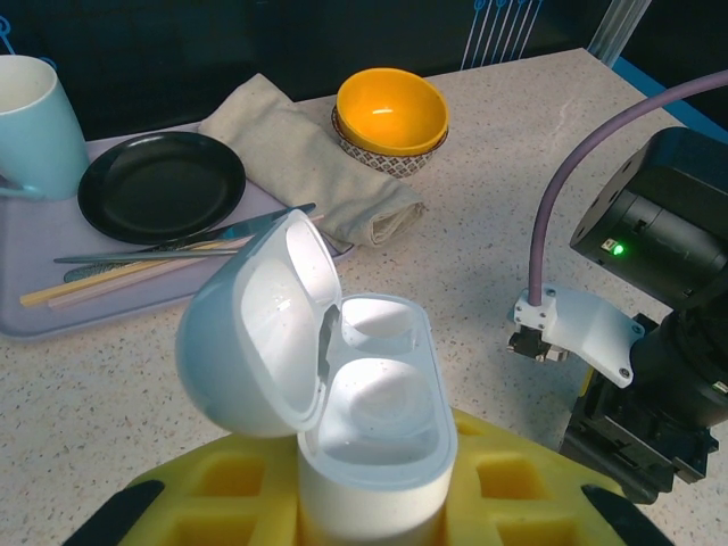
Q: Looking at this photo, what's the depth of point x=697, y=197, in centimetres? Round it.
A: 18
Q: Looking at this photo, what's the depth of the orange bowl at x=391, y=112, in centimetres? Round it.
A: 48
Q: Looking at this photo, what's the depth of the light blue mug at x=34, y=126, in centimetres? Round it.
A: 35
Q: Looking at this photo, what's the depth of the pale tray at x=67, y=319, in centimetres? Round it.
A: 35
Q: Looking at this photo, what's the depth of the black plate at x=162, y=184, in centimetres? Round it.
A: 43
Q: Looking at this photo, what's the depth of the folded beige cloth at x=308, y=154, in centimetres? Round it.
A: 45
